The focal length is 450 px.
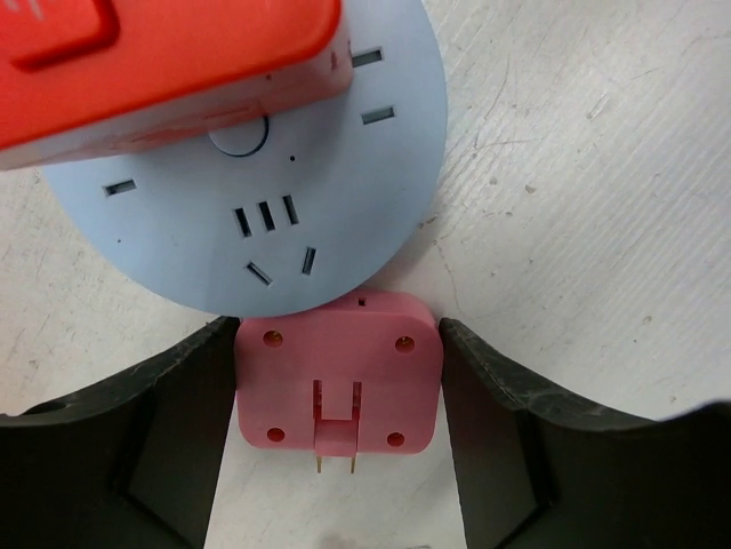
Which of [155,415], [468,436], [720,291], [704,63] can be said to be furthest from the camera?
[720,291]

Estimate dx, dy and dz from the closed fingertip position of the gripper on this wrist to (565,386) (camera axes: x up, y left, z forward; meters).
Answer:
(-0.023, -0.083, 0.016)

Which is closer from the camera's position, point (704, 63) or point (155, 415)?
point (155, 415)

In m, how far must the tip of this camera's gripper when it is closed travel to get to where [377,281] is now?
0.020

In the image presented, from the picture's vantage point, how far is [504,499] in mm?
80

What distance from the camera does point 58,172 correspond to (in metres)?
0.109

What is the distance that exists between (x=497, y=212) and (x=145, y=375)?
0.361ft

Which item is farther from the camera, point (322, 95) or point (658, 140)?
point (658, 140)

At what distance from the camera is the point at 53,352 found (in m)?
0.159

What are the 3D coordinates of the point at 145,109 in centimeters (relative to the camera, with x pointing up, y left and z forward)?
(1.9, 2.4, 5.1)

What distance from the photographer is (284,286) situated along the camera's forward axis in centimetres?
12.0

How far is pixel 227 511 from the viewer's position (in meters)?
0.186

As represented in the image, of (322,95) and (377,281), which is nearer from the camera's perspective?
(322,95)

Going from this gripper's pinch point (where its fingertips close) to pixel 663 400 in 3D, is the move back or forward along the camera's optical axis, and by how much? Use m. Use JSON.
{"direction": "forward", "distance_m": 0.020}

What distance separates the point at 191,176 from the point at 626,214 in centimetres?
13.2

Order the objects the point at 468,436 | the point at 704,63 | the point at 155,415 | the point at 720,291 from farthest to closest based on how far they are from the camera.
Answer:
the point at 720,291, the point at 704,63, the point at 468,436, the point at 155,415

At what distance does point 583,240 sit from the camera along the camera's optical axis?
0.481 feet

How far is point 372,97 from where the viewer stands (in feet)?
0.341

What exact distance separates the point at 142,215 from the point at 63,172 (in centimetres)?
2.1

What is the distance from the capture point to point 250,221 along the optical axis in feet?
0.374

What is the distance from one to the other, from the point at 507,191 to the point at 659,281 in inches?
2.52

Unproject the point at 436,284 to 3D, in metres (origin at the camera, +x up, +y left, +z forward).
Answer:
(-0.002, -0.027, 0.151)

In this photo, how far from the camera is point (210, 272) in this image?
0.389ft

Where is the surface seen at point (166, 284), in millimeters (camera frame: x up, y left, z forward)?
(-1, 51, 120)

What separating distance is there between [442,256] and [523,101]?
0.052 metres

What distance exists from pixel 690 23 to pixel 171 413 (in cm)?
16.8

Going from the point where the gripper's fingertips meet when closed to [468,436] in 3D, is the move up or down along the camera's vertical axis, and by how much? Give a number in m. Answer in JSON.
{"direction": "down", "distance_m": 0.021}
